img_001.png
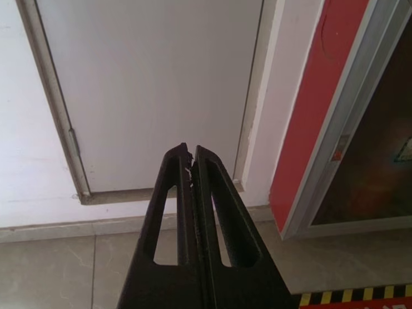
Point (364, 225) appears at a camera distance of 1.23 m.
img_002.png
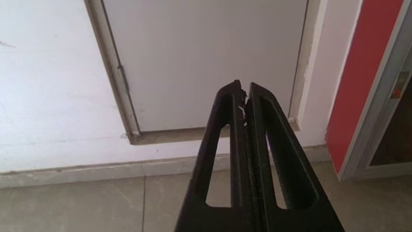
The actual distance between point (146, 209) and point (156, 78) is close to 0.49 m.
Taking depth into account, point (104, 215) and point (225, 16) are 0.80 m apart.
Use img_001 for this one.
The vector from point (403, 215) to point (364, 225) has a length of 0.12 m.
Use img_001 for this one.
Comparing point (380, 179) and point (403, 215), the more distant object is point (403, 215).
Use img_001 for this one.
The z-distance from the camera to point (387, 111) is 0.86 m.
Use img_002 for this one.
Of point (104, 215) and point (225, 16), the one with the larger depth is point (104, 215).
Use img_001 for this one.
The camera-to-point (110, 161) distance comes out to 1.13 m.
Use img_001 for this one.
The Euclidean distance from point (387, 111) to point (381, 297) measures 0.70 m.
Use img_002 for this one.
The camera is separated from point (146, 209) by 1.32 m.
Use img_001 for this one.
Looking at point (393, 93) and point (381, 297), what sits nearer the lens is point (393, 93).
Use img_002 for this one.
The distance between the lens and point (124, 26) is 0.96 m.
